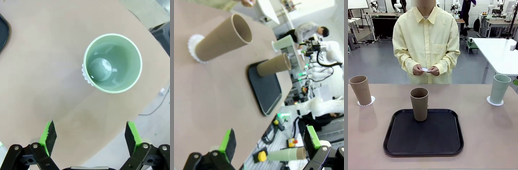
Query: Please tell me the depth of the beige table at 45,88 as seen from the camera.
Result: Roughly 338 mm.
Query: Please tell me the depth of the spot at 62,84 as seen from the camera.
Result: Roughly 338 mm.
Query: Please tell me the depth of the spot at 21,52 as seen from the camera.
Result: Roughly 330 mm.
Query: Please tell me the depth of the spot at 37,114 as seen from the camera.
Result: Roughly 342 mm.
Query: Please tell me the depth of the spot at 71,129 as seen from the camera.
Result: Roughly 346 mm.
Query: Please tell me the depth of the spot at 130,85 as seen from the camera.
Result: Roughly 180 mm.
Query: How far away does the spot at 14,101 sit from the point where this was shot?
Result: Roughly 339 mm.
Query: What's the distance between the spot at 21,52 and the beige table at 45,88?
Result: Roughly 129 mm.
